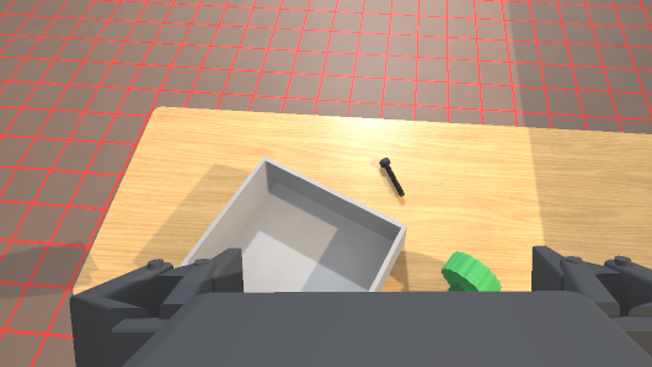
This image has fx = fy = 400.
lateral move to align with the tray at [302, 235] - left 3 in
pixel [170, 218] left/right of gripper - left
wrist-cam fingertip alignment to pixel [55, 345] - left 11 in and down 6 in
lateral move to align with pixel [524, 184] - right 6 in
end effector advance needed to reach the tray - 9 in
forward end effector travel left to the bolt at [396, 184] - 10 in
